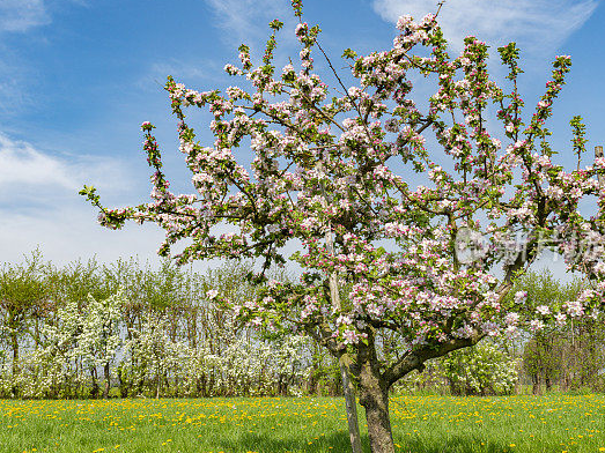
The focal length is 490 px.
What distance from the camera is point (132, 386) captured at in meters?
25.3

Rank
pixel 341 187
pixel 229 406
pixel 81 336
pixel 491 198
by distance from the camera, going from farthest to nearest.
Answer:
pixel 81 336 → pixel 229 406 → pixel 341 187 → pixel 491 198

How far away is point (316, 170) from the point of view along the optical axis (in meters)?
7.05

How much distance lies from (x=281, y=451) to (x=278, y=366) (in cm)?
2021

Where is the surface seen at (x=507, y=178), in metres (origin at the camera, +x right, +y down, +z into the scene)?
(2.52, -0.59, 6.43)

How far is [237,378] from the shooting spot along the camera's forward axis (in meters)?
27.1

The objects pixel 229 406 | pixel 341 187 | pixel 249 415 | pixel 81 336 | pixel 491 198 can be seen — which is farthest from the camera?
pixel 81 336

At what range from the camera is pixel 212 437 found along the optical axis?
866 cm

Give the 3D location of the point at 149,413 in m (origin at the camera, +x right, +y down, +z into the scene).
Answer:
(-3.97, 4.85, 12.13)

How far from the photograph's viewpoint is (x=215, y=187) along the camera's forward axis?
669cm

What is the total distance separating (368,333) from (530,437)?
4.90m

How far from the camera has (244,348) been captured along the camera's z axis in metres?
26.9

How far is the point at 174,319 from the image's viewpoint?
27110 millimetres

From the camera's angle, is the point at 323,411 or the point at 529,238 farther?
the point at 323,411

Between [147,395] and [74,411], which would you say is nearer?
[74,411]

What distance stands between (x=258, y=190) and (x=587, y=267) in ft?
13.5

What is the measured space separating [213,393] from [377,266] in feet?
75.6

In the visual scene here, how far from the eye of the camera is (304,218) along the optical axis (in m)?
6.53

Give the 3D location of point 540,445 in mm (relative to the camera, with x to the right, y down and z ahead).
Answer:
(3966, 3695, 8554)

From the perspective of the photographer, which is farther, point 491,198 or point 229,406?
point 229,406

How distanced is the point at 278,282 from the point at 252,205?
1202mm

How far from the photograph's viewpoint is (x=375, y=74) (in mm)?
7059

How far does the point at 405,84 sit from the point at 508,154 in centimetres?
176
